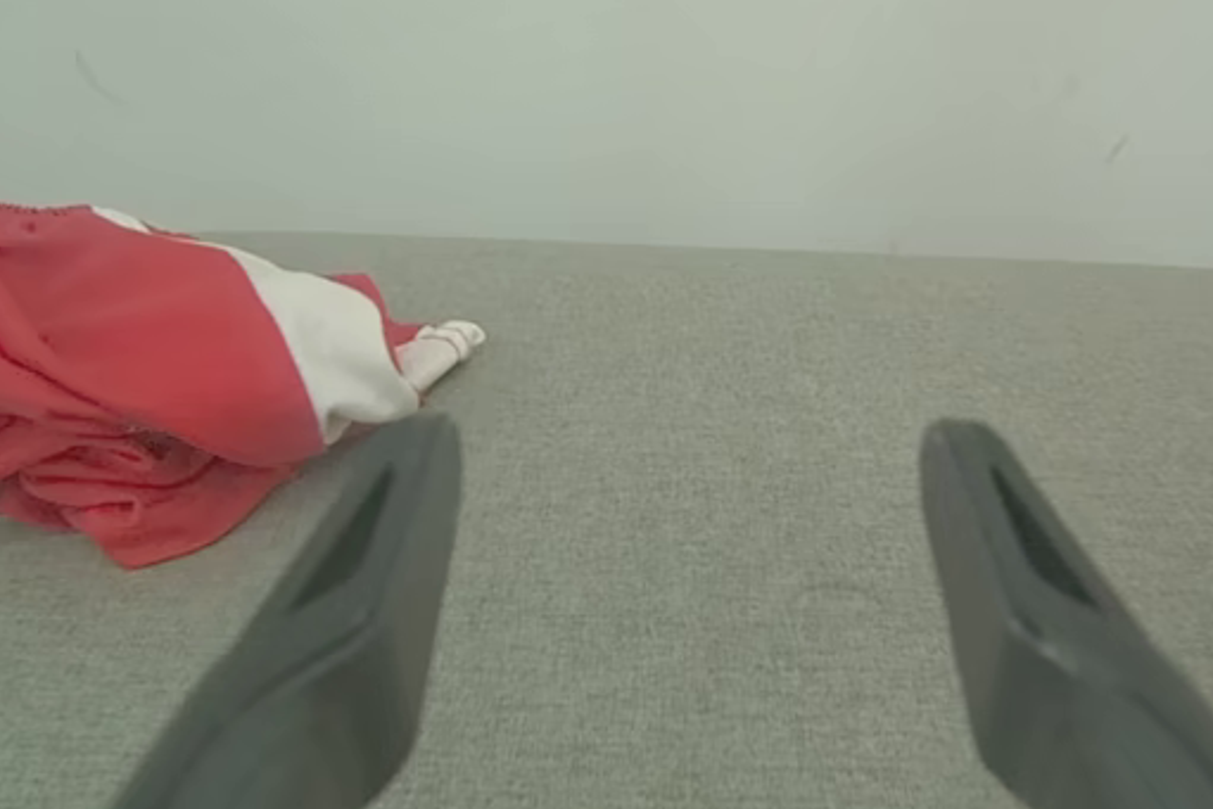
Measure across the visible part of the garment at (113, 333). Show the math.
True span ≈ 9.1 cm
Edges: (62, 526), (143, 223)
Apparent span = √((143 − 62)² + (526 − 223)²) = 314 px
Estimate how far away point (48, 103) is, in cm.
66.8
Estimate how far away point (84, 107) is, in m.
0.669
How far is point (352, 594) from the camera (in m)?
0.087
